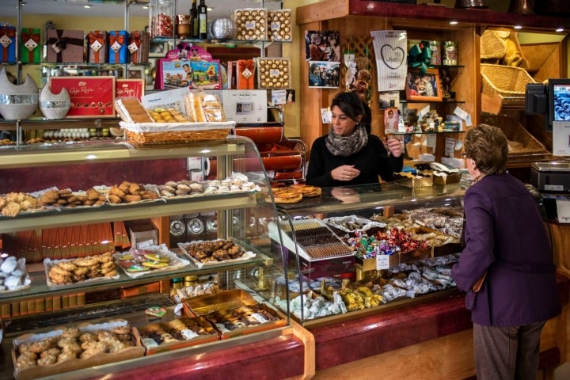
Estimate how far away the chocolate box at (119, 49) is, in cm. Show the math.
Edges: (118, 30), (118, 63)
Physical size: about 25.5 cm
Size in the image = 63 - 30 = 33 px
Focal length: about 590 px
Distance = focal length * physical size / size in the image = 590 * 25.5 / 33 = 455.9 cm
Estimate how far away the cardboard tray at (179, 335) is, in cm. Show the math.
Edges: (141, 341), (213, 326)
Physical size: about 30.4 cm
Size in the image = sqrt((213 - 141)^2 + (341 - 326)^2) = 74 px
Distance = focal length * physical size / size in the image = 590 * 30.4 / 74 = 242.4 cm
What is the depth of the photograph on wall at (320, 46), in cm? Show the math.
Edges: (305, 46), (339, 46)
Physical size: about 30.5 cm
Size in the image = 339 - 305 = 34 px
Distance = focal length * physical size / size in the image = 590 * 30.5 / 34 = 529.3 cm
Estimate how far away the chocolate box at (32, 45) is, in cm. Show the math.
Edges: (30, 28), (30, 63)
Physical size: about 27.3 cm
Size in the image = 63 - 28 = 35 px
Distance = focal length * physical size / size in the image = 590 * 27.3 / 35 = 460.2 cm
